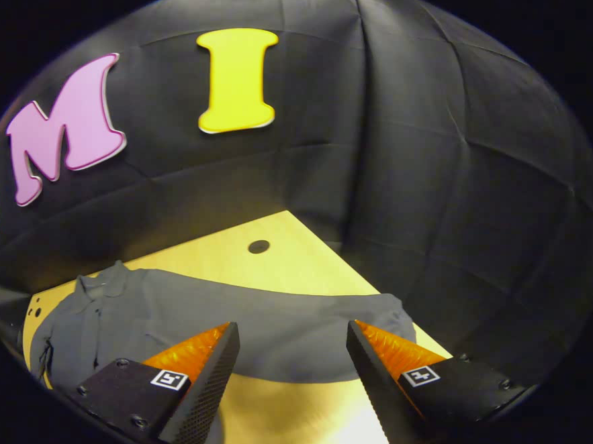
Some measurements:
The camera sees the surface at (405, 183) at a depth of 0.482 metres.
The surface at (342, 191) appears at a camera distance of 0.636 metres.
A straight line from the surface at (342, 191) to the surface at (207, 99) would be 0.463 metres long.
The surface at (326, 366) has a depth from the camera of 0.217 metres.
